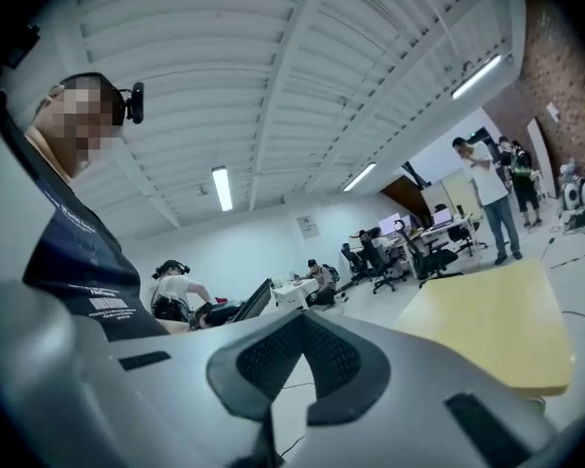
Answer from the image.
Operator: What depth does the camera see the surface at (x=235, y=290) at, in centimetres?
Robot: 304.4 cm
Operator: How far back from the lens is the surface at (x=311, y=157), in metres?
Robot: 2.831 m
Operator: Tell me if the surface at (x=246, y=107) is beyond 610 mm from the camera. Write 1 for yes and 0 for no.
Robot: 1
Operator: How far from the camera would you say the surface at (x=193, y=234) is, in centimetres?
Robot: 317.9 cm
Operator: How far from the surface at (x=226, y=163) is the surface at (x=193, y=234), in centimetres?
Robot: 191.9 cm
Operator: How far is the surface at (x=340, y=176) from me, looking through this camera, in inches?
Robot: 156.7 in
